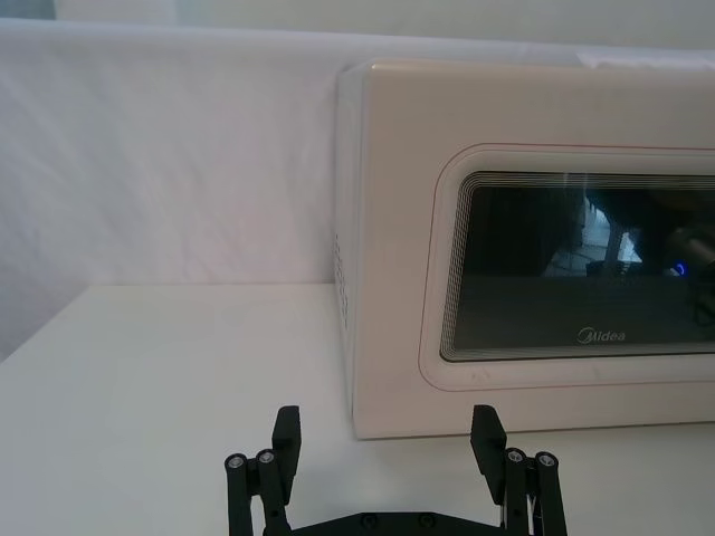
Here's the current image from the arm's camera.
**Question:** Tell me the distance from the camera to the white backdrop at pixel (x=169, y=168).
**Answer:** Around 50.2 cm.

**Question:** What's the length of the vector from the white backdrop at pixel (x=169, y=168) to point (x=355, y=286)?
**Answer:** Around 34.2 cm.

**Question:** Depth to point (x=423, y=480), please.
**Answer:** Around 28.8 cm.

